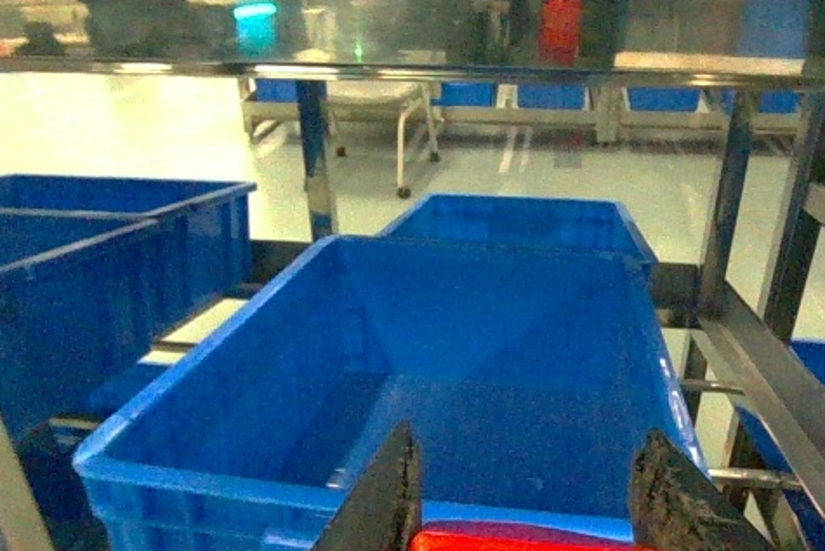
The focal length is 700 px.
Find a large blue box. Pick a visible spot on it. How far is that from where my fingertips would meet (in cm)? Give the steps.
Where the fingertips would meet: at (524, 446), depth ≈ 10.1 cm
Large blue box: at (303, 385), depth ≈ 65.7 cm
Ahead = object depth - fingertip depth = 65.7 - 10.1 = 55.6 cm
Right of the fingertips ≈ -15.9 cm
Down from the fingertips ≈ 6.8 cm
Distance = √(ahead² + right² + down²) = √(55.6² + (-15.9)² + 6.8²) = 58.2 cm
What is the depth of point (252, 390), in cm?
54.4
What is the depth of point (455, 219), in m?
1.160
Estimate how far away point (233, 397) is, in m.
0.509
